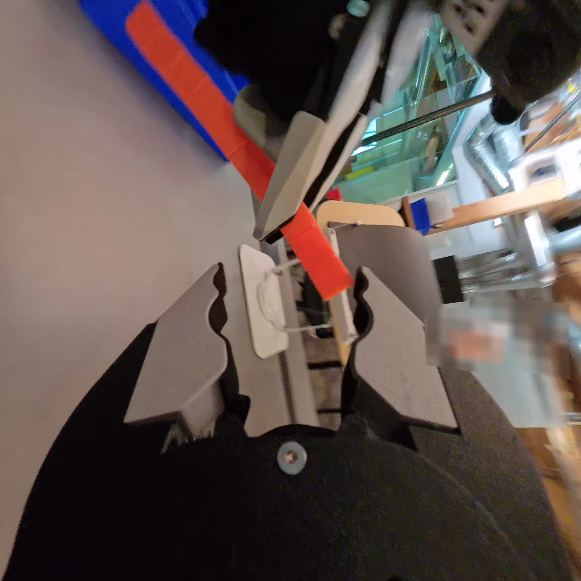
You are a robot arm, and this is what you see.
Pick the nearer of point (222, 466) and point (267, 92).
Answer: point (222, 466)
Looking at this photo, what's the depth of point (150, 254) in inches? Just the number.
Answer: 11.0
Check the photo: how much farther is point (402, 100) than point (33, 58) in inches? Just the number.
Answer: 180.8
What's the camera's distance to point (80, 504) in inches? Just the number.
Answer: 1.8
